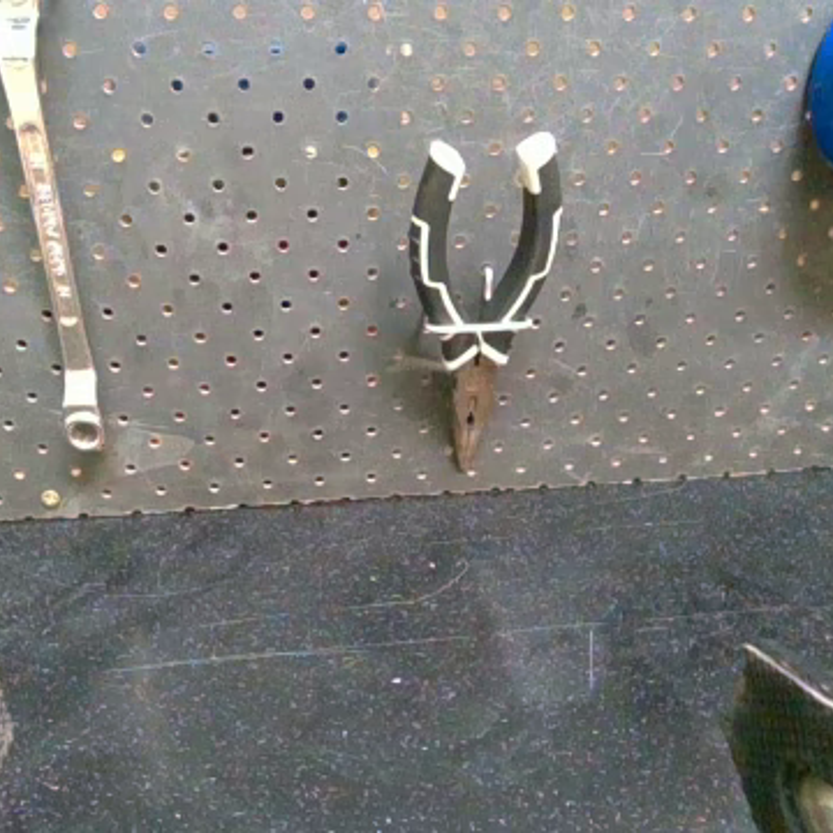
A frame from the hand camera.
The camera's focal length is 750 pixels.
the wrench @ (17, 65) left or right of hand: left
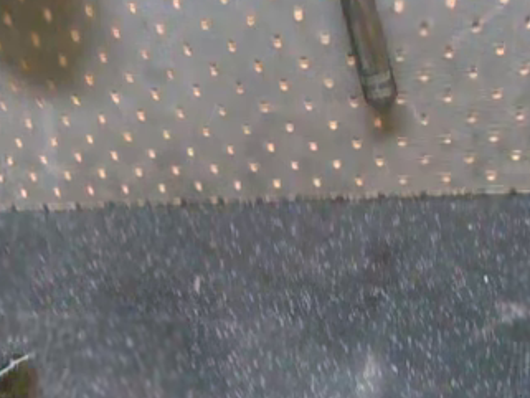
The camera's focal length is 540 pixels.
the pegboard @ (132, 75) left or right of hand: left
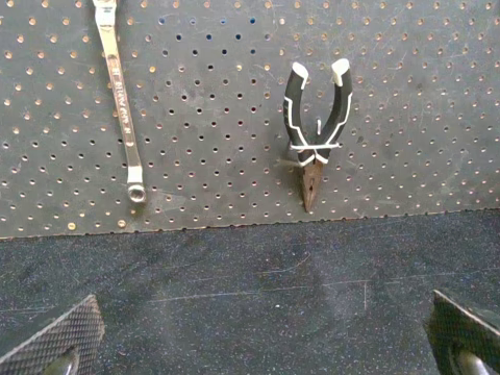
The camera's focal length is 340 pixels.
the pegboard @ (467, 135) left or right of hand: right
